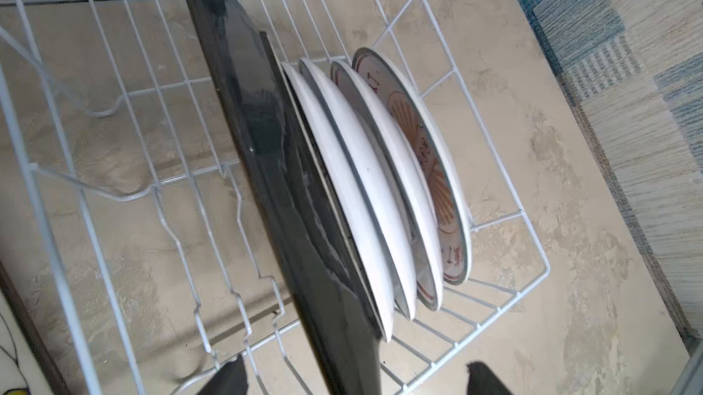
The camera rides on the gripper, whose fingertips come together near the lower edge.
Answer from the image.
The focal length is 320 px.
left or right from the jaws to the black square plate at column 271, row 141: left
the black square plate at column 271, row 141 ahead of fingertips along the gripper's pointing direction: 5.0 centimeters
up/down move to align with the black square plate at column 271, row 141 (tool frame): up by 5.2 centimeters
